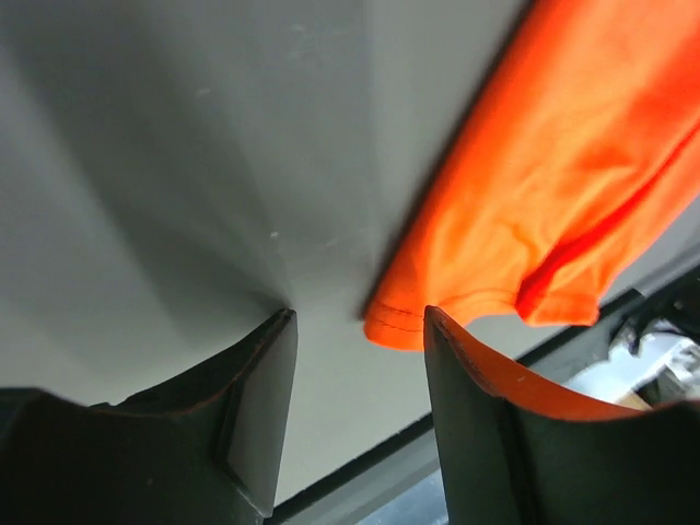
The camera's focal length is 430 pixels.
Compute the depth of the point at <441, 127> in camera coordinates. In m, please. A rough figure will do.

0.13 m.

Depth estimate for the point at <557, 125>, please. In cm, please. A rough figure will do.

14 cm.

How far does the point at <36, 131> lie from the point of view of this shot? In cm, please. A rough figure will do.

8 cm.

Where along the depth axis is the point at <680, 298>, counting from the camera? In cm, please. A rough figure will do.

43 cm.

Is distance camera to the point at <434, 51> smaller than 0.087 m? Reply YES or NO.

NO.

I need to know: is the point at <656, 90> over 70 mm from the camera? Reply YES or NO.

YES.

